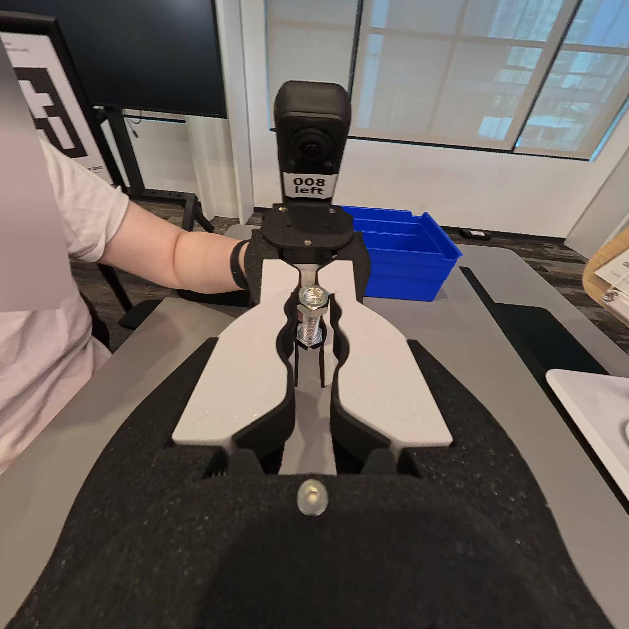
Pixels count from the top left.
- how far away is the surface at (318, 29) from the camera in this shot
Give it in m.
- ~2.058m.
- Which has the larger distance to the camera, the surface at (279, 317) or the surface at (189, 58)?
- The surface at (189, 58).
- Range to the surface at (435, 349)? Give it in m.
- ~0.396m.
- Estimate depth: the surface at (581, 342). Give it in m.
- ~0.429m.
